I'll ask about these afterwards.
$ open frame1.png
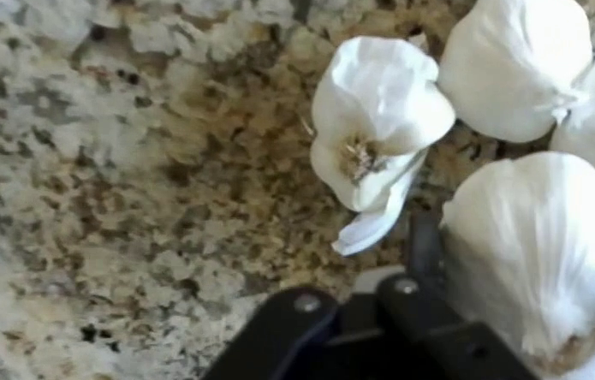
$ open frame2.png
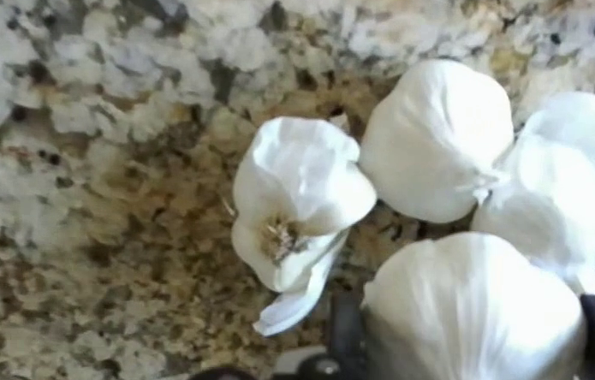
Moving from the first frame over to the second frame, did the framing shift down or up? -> Up
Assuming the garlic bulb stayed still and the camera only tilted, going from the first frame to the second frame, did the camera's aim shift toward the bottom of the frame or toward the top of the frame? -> Toward the top of the frame
